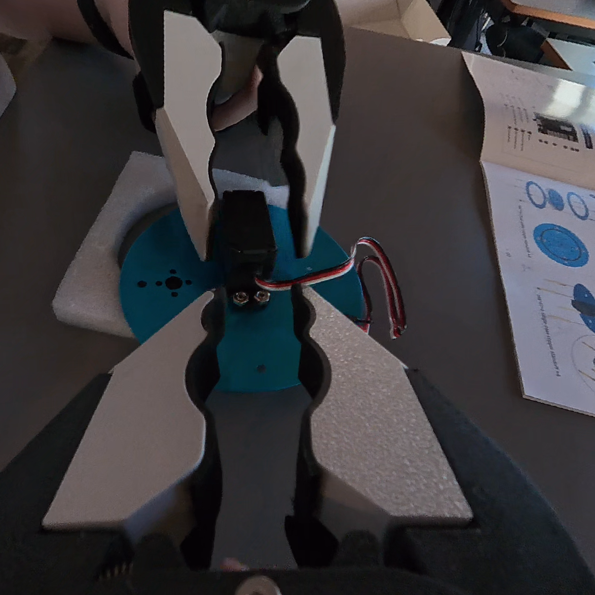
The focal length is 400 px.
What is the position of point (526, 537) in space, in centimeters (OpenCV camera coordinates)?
(3.5, 3.7, 6.2)

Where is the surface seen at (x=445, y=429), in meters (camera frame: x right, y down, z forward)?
(0.029, 0.027, 0.080)

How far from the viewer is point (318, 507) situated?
7.1cm

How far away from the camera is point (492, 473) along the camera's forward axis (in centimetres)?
7.2

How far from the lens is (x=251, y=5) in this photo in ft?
0.607

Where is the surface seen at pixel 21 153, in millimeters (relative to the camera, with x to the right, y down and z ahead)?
(-169, -86, 235)

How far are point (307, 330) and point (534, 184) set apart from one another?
0.995 ft

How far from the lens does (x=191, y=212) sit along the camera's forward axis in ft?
0.574

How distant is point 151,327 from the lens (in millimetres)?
172

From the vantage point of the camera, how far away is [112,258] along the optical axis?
192mm

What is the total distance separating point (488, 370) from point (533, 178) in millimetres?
199

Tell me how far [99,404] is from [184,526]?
0.104 ft

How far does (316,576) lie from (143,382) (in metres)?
0.056

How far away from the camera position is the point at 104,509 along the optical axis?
6.0cm

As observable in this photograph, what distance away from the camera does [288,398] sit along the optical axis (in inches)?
7.12

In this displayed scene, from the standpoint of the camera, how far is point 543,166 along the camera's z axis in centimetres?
35.1
